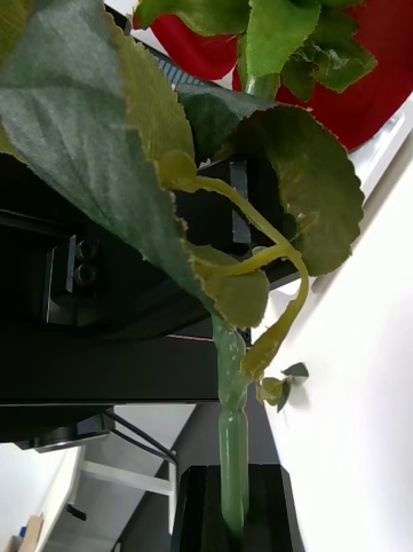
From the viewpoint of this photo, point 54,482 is 10.5 feet away.
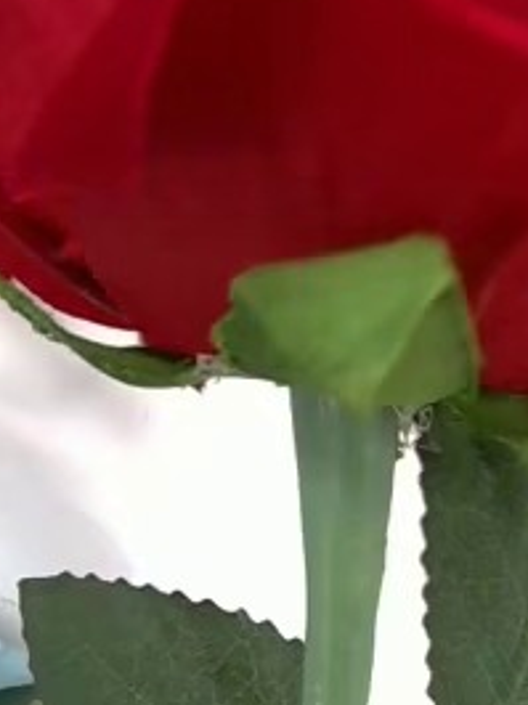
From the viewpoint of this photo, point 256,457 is 0.7 feet away.
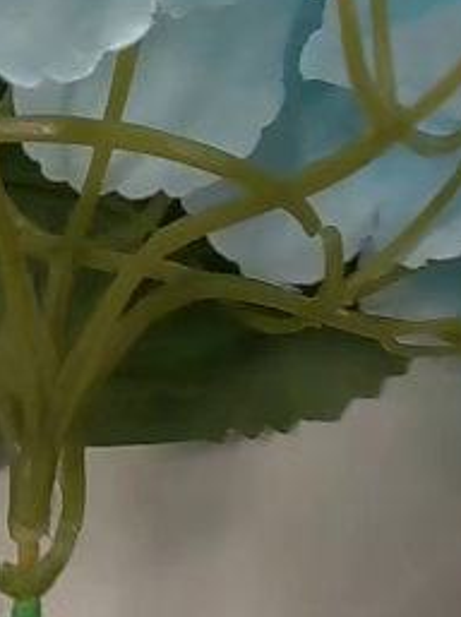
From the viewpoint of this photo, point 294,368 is 0.4 feet away.
